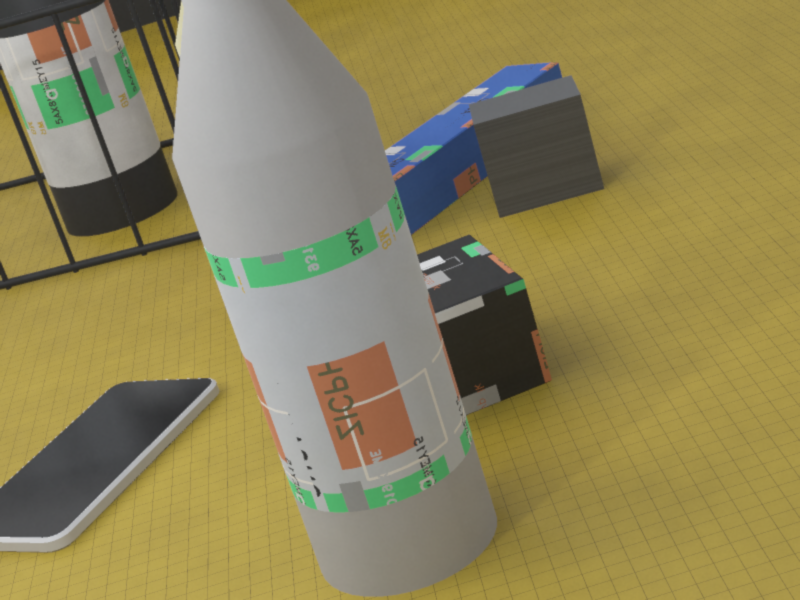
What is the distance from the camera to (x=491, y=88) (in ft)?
3.587

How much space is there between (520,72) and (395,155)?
14.1 centimetres

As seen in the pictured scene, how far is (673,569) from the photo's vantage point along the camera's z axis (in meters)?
0.592

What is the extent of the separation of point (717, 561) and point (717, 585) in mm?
15

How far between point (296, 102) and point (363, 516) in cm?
16.4

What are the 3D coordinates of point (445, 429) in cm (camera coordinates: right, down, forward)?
(1.8, 5.0, 61.9)

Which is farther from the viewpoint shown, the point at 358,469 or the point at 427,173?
the point at 427,173

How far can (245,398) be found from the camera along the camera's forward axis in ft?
2.754

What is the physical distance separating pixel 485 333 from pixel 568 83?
281mm

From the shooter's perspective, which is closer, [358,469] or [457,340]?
[358,469]

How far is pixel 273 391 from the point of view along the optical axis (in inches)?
23.87

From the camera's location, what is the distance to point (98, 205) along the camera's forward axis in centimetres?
116.6

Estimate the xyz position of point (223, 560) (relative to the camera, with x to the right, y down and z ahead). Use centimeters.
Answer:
(-7.6, 11.3, 69.2)

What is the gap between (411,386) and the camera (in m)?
0.603

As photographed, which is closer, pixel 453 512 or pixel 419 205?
pixel 453 512

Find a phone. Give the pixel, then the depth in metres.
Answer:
(96, 461), 0.801 metres

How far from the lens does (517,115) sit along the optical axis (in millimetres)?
948

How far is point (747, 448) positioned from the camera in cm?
65.4
